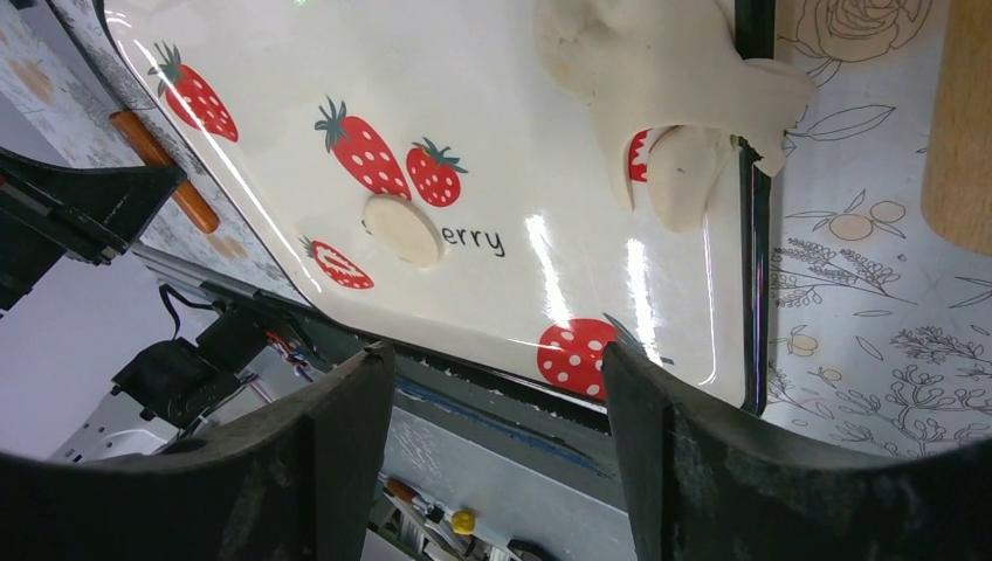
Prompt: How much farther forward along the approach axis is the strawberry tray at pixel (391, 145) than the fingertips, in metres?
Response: 0.131 metres

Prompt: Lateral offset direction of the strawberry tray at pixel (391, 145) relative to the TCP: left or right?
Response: Left

